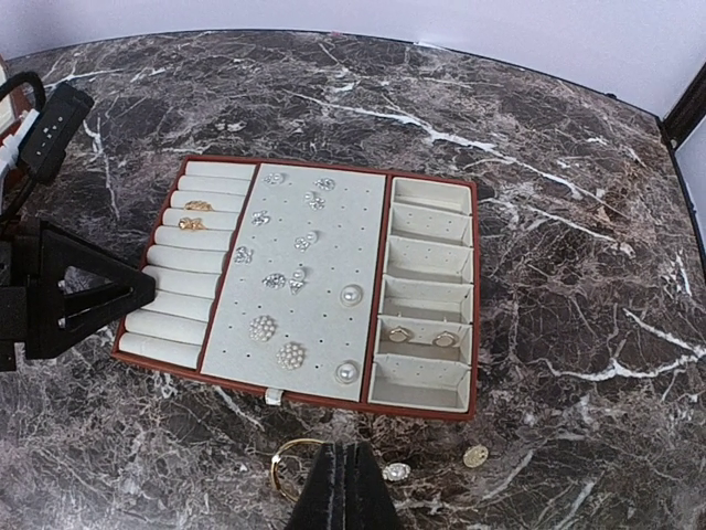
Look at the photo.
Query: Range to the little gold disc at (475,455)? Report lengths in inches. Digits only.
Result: 7.4
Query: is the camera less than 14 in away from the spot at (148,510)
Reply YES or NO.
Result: YES
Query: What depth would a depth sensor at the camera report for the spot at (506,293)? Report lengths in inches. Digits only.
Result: 9.3
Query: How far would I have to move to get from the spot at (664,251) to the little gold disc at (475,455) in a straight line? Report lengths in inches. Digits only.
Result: 9.8
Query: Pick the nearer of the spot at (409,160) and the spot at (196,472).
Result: spot at (196,472)
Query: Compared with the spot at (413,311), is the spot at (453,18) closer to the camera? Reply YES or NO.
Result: NO
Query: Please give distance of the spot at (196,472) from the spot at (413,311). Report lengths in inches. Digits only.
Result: 6.4
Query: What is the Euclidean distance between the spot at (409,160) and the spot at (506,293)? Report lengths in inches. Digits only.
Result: 4.9
